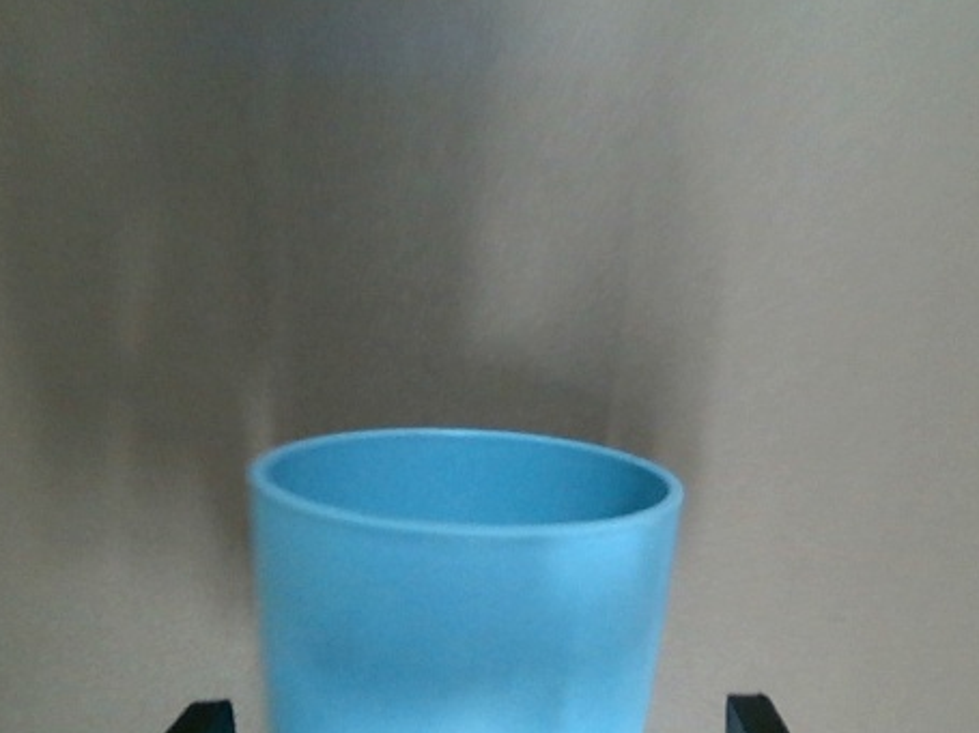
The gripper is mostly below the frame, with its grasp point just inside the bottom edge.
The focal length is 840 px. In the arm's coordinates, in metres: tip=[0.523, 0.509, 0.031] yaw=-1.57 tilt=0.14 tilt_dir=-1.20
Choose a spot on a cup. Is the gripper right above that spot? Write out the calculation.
Cup: pixel (459, 660)
Spot straight below the gripper: (484, 729)
Offset right in the image ≈ -0.006 m
Offset up in the image ≈ 0.025 m
Image right, in the arm's axes = (cos(yaw), sin(yaw)) = (cos(-1.57), sin(-1.57)) = (0.001, -1.000)
Image up, in the arm's axes = (-sin(yaw), cos(yaw)) = (1.000, 0.001)
Move = offset right × image right + offset up × image up = -0.006 × (0.001, -1.000) + 0.025 × (1.000, 0.001) = (0.025, 0.006) m
Goal = tip + move = (0.523, 0.509) + (0.025, 0.006) = (0.548, 0.515) m
Distance to move = √(0.025² + 0.006²) = 0.026 m
Lined up (within 0.02 m)? 0.026 ≥ 0.02, so no
